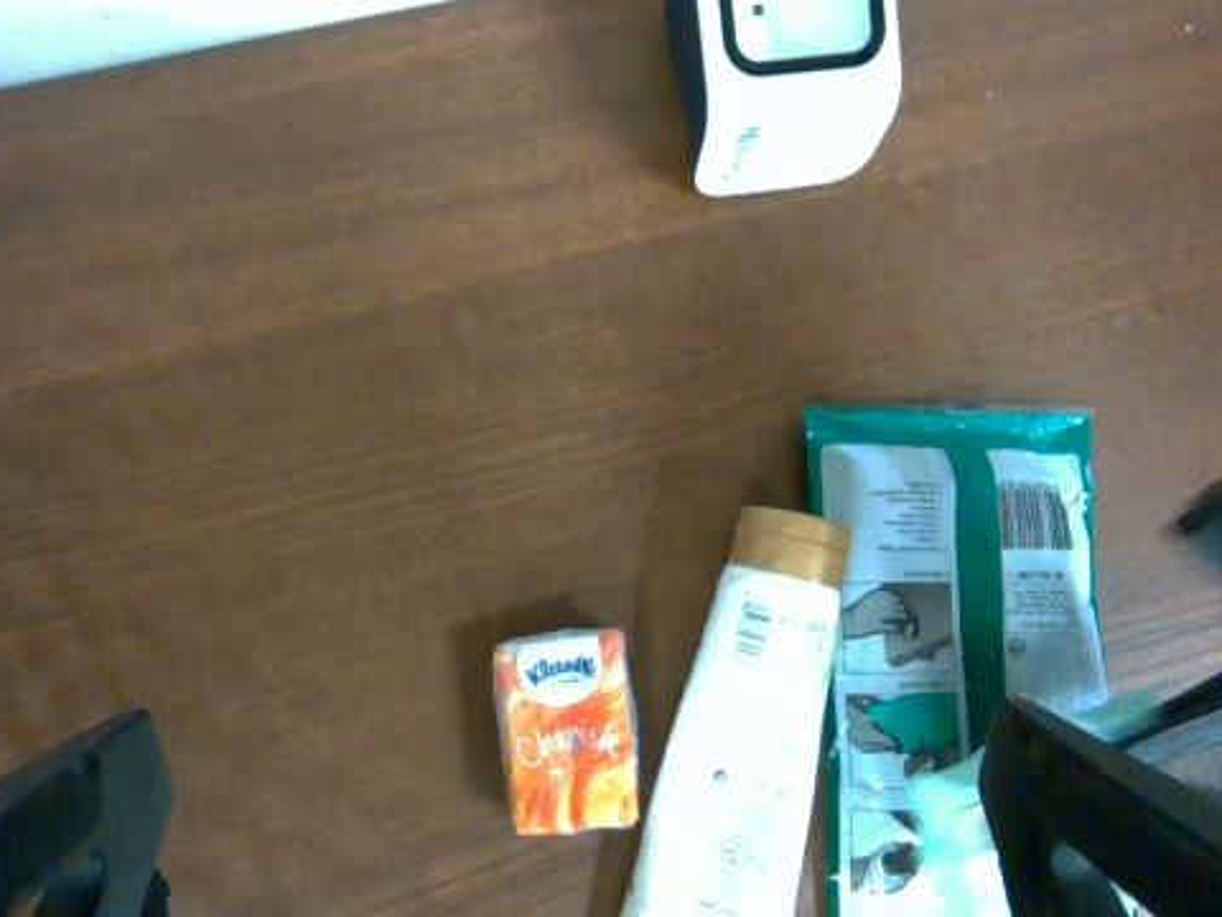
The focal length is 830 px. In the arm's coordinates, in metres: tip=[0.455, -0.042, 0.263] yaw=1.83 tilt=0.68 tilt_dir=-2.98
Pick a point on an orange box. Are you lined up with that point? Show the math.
Orange box: pixel (563, 696)
Going straight down, the gripper lands at: (530, 674)
Offset right in the image ≈ 0.014 m
Offset up in the image ≈ -0.009 m
Image right, in the arm's axes = (cos(yaw), sin(yaw)) = (cos(1.83), sin(1.83)) = (-0.256, 0.967)
Image up, in the arm's axes = (-sin(yaw), cos(yaw)) = (-0.967, -0.256)
Move = offset right × image right + offset up × image up = 0.014 × (-0.256, 0.967) + (-0.009) × (-0.967, -0.256) = (0.005, 0.016) m
New position = tip + move = (0.455, -0.042) + (0.005, 0.016) = (0.460, -0.026) m
Distance to move = √(0.005² + 0.016²) = 0.017 m
Lined up (within 0.02 m)? 0.017 < 0.02, so yes
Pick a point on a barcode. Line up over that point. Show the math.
Barcode: pixel (1032, 513)
Going straight down, the gripper lands at: (530, 674)
Offset right in the image ≈ 0.228 m
Offset up in the image ≈ 0.071 m
Image right, in the arm's axes = (cos(yaw), sin(yaw)) = (cos(1.83), sin(1.83)) = (-0.256, 0.967)
Image up, in the arm's axes = (-sin(yaw), cos(yaw)) = (-0.967, -0.256)
Move = offset right × image right + offset up × image up = 0.228 × (-0.256, 0.967) + 0.071 × (-0.967, -0.256) = (-0.127, 0.202) m
New position = tip + move = (0.455, -0.042) + (-0.127, 0.202) = (0.328, 0.160) m
Distance to move = √((-0.127)² + 0.202²) = 0.239 m
Already lined up (within 0.02 m)? 0.239 ≥ 0.02, so no
